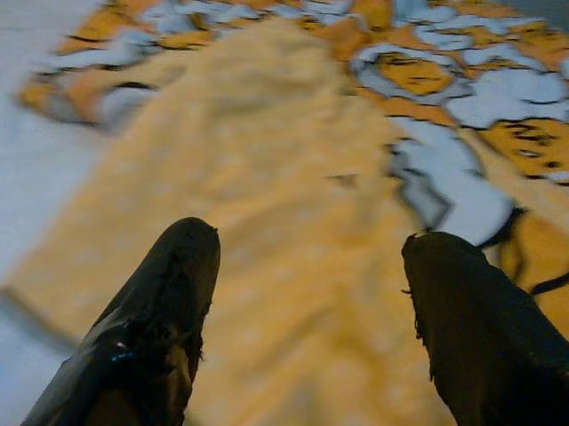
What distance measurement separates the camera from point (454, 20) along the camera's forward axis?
73.3cm

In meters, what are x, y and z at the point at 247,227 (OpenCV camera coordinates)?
(-0.025, 0.011, 0.239)

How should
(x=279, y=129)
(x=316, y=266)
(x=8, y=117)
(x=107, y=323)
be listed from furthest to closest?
(x=8, y=117), (x=279, y=129), (x=316, y=266), (x=107, y=323)

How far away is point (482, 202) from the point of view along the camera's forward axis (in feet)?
0.846

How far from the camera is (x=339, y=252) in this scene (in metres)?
0.228

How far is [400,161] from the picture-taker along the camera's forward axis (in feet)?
0.932

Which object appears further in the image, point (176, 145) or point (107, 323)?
point (176, 145)

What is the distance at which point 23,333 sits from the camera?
0.728 ft

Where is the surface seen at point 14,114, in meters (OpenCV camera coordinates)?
(-0.299, -0.106, 0.396)

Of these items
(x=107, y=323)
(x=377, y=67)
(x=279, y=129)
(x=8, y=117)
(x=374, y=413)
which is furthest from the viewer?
(x=377, y=67)

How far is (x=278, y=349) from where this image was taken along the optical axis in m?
0.203

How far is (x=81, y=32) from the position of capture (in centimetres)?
55.6

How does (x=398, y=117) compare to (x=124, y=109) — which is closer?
(x=124, y=109)

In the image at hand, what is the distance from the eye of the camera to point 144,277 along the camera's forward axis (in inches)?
2.77

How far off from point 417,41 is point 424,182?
448 millimetres

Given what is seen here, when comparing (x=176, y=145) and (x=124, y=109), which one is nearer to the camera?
(x=176, y=145)

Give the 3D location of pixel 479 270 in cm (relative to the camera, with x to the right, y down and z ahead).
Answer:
(4.0, 1.3, 7.5)

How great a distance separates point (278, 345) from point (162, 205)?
0.120 m

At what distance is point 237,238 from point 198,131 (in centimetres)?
8.8

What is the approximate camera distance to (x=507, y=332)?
0.062 metres

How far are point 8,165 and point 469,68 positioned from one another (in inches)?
22.98

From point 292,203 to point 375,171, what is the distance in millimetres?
72

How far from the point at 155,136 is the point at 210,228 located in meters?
0.182
